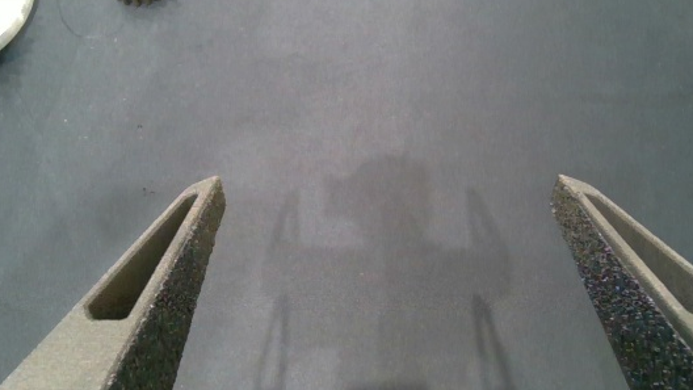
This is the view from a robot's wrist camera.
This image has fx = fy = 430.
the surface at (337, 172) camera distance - 25.3 cm
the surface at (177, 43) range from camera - 29.3 cm
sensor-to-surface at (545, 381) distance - 20.6 cm
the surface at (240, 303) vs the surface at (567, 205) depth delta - 10.8 cm
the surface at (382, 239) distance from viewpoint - 23.6 cm
